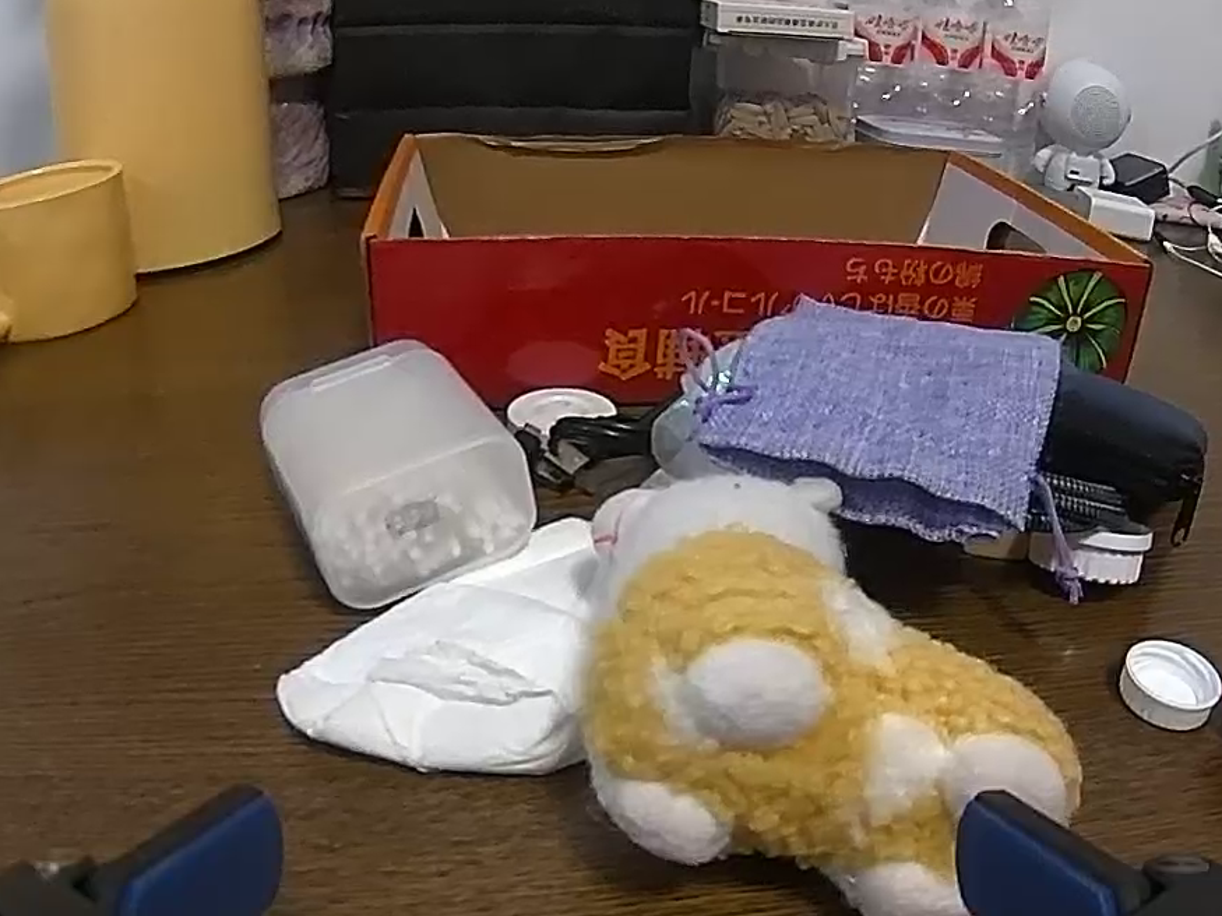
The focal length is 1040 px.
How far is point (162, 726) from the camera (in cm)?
24.7
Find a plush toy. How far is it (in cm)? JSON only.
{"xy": [756, 707], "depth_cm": 17.4}
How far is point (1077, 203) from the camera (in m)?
0.763
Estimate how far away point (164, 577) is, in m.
0.303
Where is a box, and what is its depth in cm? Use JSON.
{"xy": [538, 266], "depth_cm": 37.1}
